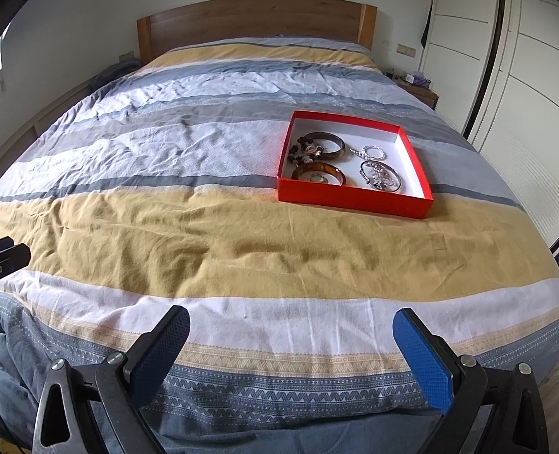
### Give me the depth of the red tray seen at [354, 200].
About 28.0 cm.

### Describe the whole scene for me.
A bed with a striped blanket in yellow, grey, white and blue fills most of the view, with a wooden headboard at the far end. An open red box with a white inside sits on the bed and holds bracelets and other jewelry. Black gripper fingers reach in from the bottom of the view.

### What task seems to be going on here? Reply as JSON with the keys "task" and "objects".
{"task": "handling or sorting jewelry", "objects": ["bracelets", "red box"]}

### What is the distance between the camera and the spot at [381, 227]?
The spot at [381, 227] sits about 25.3 cm away.

### Give me the range from the camera to the spot at [432, 369].
About 5.8 cm.

### Estimate the distance between the camera and the spot at [381, 195].
Estimated at 26.8 cm.

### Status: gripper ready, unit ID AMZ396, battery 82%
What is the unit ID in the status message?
AMZ396

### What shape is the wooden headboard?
Roughly rectangular

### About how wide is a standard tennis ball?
About 6.7 cm

